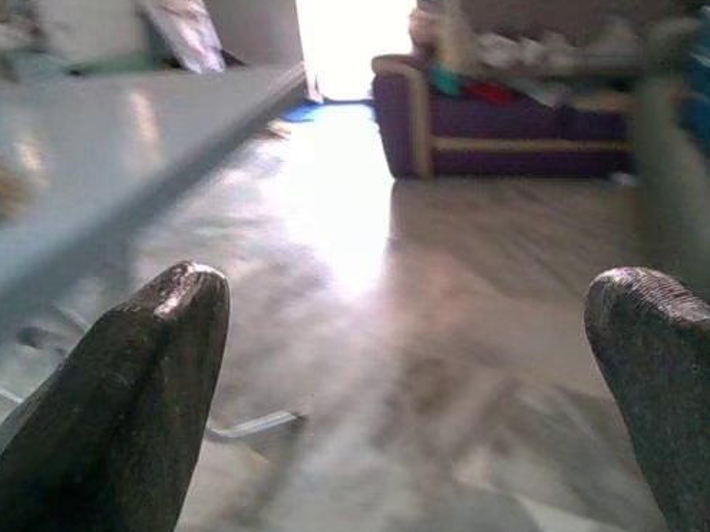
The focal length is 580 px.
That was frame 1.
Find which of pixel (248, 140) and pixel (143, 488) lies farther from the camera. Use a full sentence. In terms of distance to the camera, between pixel (248, 140) and pixel (143, 488) the larger belongs to pixel (248, 140).
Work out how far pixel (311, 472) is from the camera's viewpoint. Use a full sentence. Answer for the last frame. The estimated depth of pixel (311, 472) from the camera is 44.1 in.
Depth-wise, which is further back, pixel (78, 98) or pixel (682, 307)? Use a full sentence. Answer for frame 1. Between pixel (78, 98) and pixel (682, 307), the more distant from the lens is pixel (78, 98).
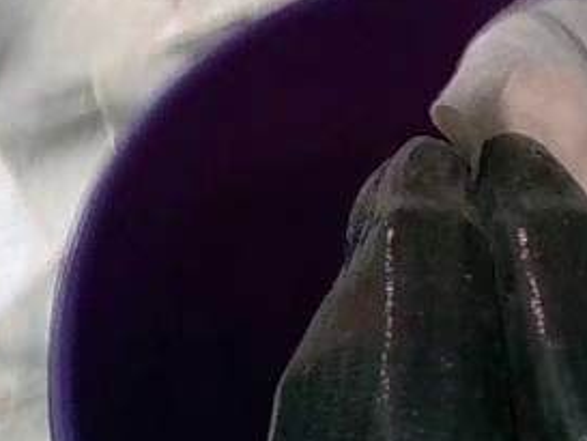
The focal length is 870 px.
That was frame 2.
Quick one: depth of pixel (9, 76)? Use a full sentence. The camera sees pixel (9, 76) at a depth of 43.1 in.
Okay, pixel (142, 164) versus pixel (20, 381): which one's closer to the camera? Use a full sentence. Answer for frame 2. From the camera's viewpoint, the closer of pixel (142, 164) and pixel (20, 381) is pixel (142, 164).
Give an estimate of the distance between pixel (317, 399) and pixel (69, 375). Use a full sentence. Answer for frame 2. The direct distance between pixel (317, 399) and pixel (69, 375) works out to 7.6 in.
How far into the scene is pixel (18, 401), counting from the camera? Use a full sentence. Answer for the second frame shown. The z-distance from the camera to pixel (18, 401) is 34.7 in.
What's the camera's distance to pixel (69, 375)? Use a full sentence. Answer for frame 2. Pixel (69, 375) appears at a camera distance of 9.6 in.
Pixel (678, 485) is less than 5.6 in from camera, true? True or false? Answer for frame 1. True.
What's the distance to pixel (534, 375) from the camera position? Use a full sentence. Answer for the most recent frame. Relative to the camera, pixel (534, 375) sits at a depth of 2.4 in.
